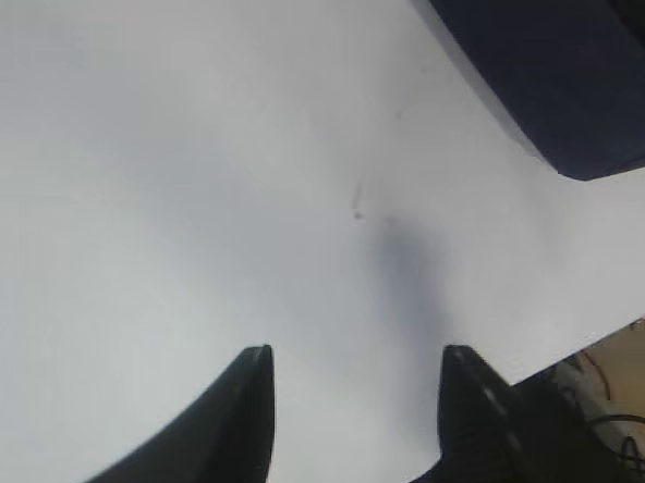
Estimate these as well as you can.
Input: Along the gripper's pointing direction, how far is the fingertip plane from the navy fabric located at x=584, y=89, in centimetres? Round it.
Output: 20 cm
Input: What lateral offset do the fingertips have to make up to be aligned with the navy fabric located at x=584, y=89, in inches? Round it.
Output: Right by 5 in
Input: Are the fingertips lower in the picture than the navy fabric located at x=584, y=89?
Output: Yes
